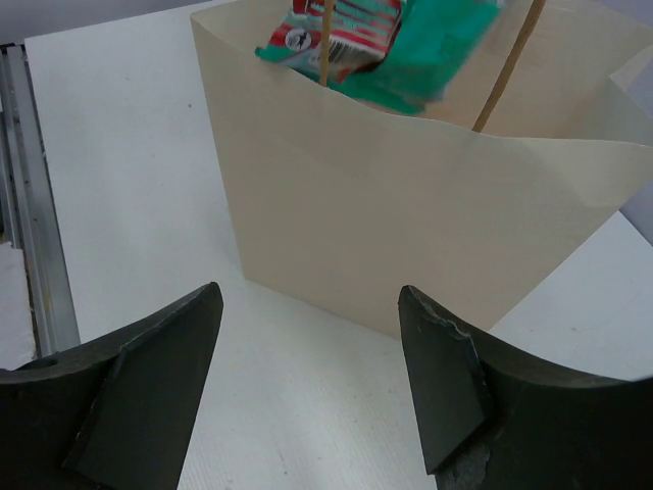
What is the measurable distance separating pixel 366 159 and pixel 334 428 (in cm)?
29.2

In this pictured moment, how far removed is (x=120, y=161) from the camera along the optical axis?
548mm

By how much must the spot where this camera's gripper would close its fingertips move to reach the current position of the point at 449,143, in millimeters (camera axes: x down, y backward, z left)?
(-69, -46, -67)

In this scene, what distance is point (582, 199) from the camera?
0.658ft

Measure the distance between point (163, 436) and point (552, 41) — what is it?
321 mm

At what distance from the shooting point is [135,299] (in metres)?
0.456

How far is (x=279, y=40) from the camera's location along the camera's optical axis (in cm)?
19.3

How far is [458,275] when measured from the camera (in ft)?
0.956

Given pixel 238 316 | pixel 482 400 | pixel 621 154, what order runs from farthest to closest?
pixel 238 316
pixel 621 154
pixel 482 400

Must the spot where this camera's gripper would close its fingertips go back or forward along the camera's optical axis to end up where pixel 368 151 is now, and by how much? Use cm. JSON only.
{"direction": "forward", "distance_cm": 7.2}

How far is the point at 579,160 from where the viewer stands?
7.34 inches

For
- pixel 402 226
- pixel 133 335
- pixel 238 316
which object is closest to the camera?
pixel 133 335

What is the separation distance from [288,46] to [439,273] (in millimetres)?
188

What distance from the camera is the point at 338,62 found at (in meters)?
0.201

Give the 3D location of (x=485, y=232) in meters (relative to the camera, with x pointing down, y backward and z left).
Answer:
(-0.011, -0.243, -0.097)

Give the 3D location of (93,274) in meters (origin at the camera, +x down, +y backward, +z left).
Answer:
(0.027, -0.468, 0.276)

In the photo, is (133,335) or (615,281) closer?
(133,335)

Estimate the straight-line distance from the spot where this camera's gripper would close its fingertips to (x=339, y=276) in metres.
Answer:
0.223

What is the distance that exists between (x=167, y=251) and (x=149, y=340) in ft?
1.396

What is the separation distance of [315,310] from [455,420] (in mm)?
379

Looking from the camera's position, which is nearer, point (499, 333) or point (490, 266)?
point (490, 266)

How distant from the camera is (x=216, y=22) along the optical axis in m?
0.219

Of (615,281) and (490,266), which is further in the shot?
(615,281)

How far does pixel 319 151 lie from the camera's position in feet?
0.783

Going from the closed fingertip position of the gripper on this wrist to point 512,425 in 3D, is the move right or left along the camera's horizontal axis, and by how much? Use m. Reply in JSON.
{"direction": "right", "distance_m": 0.035}

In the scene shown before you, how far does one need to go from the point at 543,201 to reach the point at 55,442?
8.73 inches

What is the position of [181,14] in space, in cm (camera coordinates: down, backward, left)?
(-42.4, -71.0, 26.2)
